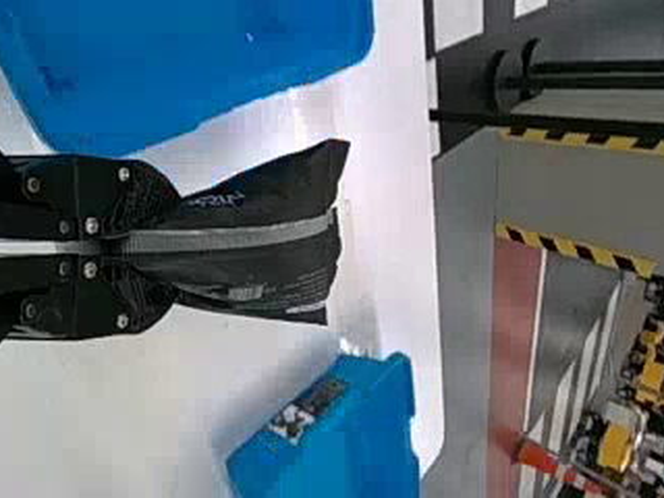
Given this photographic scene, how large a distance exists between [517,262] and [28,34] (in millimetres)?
3288

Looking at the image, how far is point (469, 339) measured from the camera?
2.878m

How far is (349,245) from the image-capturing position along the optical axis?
49.2 cm

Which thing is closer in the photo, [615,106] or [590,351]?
[615,106]

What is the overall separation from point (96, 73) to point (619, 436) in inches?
337.87

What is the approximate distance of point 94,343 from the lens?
311mm

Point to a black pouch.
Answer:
(274, 196)

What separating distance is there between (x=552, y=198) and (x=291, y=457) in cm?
236.3

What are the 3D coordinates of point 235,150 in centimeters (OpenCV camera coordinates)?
(-7.7, -7.9, 35.6)

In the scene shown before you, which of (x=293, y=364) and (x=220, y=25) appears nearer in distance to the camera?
(x=220, y=25)

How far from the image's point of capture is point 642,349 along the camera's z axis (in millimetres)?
8690

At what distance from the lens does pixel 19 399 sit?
0.282 m

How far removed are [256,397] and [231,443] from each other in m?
0.049

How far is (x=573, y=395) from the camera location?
595.4 centimetres

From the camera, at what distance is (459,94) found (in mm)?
2043

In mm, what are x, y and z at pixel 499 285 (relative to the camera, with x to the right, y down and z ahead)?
(1112, 243, 3024)

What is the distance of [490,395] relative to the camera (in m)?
3.492

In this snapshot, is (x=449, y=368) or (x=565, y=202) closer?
(x=565, y=202)
